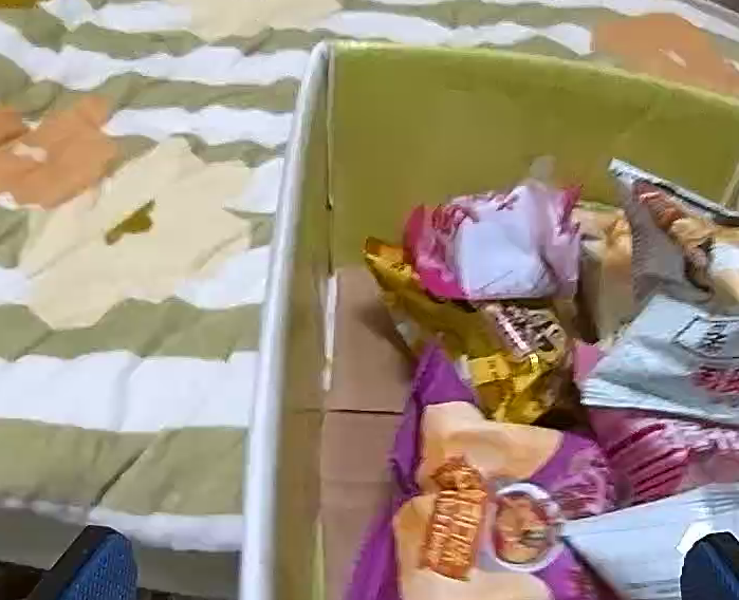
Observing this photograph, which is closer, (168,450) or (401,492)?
(401,492)

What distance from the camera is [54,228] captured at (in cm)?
61.0

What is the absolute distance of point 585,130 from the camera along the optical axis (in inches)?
12.61

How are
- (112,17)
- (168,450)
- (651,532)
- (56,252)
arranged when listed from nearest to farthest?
1. (651,532)
2. (168,450)
3. (56,252)
4. (112,17)

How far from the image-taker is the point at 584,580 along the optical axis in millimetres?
184

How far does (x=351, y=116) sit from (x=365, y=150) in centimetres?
1.9

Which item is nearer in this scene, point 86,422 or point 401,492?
point 401,492

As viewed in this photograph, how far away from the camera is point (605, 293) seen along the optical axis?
1.004 feet

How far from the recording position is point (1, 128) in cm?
68.0

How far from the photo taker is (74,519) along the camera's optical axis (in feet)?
1.52

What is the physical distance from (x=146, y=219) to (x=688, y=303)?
0.53 metres

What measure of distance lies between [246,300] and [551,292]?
343 mm

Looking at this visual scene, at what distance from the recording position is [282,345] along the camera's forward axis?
0.18 metres

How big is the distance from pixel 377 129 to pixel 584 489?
7.60 inches

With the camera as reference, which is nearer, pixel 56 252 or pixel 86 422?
pixel 86 422

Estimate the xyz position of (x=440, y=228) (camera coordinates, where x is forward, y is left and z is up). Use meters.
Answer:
(0.285, -0.031, 0.032)

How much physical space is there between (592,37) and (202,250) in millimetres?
702

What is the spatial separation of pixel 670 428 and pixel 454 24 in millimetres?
847

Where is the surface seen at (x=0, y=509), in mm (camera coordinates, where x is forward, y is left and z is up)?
(451, 304, -163)

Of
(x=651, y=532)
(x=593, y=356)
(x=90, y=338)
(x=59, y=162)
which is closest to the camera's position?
(x=651, y=532)

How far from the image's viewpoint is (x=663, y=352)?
228 mm

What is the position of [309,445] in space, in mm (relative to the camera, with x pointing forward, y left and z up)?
(233, 22, -52)

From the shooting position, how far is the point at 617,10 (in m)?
0.98
